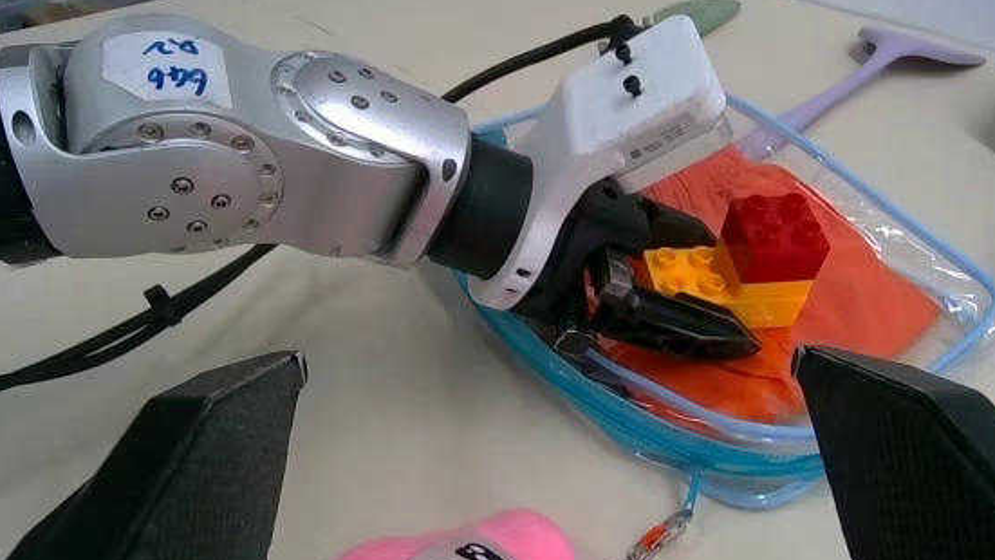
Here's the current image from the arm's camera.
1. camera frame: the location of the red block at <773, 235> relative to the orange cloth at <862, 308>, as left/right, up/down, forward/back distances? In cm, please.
left: 5.7 cm, up: 2.9 cm, back: 4.3 cm
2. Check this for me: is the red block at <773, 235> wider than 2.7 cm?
yes
